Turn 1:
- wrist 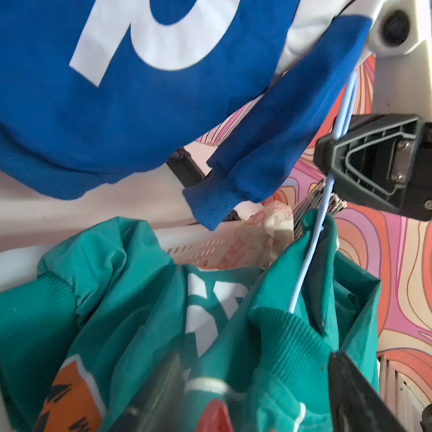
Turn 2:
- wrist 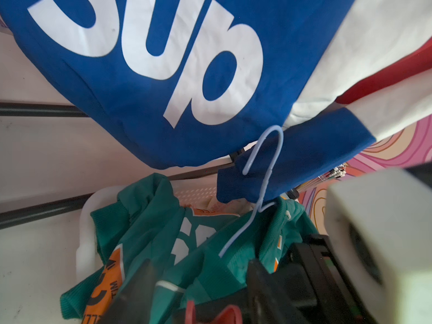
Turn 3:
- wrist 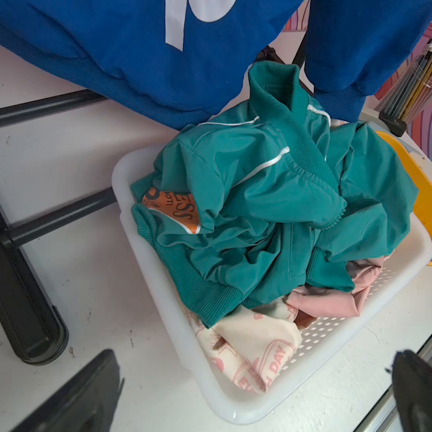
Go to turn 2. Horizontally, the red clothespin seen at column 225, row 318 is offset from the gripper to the right.
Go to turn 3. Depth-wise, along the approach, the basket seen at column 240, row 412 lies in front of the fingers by 62mm.
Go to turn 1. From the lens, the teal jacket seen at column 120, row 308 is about 166mm away.
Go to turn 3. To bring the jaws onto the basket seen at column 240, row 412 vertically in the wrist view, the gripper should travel 139mm down.
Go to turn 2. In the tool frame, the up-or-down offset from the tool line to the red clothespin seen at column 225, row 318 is 28mm down.
